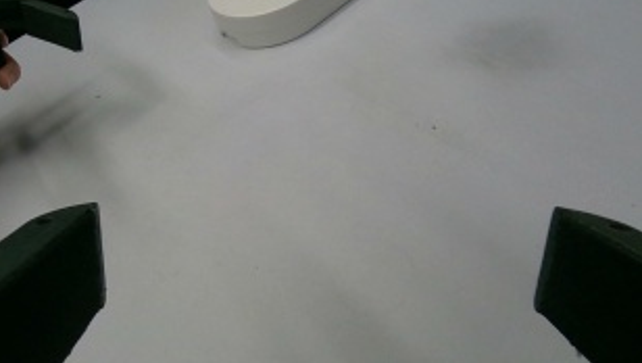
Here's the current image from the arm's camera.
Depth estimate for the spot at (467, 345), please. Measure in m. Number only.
0.20
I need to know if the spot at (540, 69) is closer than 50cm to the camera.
yes
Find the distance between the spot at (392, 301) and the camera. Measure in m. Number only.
0.22
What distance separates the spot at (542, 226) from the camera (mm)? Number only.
225
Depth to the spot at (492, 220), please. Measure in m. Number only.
0.23
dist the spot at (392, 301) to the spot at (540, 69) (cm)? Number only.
17
